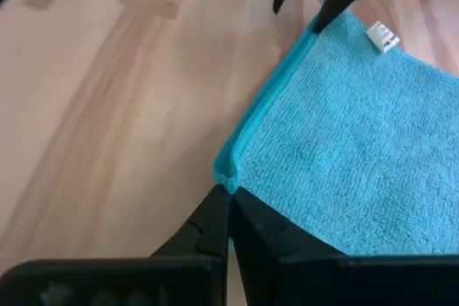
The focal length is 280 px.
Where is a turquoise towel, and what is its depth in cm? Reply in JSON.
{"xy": [355, 148], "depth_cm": 15.8}
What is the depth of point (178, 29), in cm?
18.1
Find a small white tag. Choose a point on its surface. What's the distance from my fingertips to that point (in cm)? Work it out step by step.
Where the fingertips would meet: at (235, 198), depth ~ 10.9 cm
Small white tag: at (384, 40), depth ~ 19.3 cm
Forward = object depth - fingertip depth = 19.3 - 10.9 = 8.4 cm
Right of the fingertips ~ 11.2 cm
Down from the fingertips ~ -9.5 cm
Total distance = sqrt(forward**2 + right**2 + down**2) = sqrt(8.4**2 + 11.2**2 + (-9.5)**2) = 16.9 cm
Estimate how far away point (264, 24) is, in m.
0.201
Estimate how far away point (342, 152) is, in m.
0.155
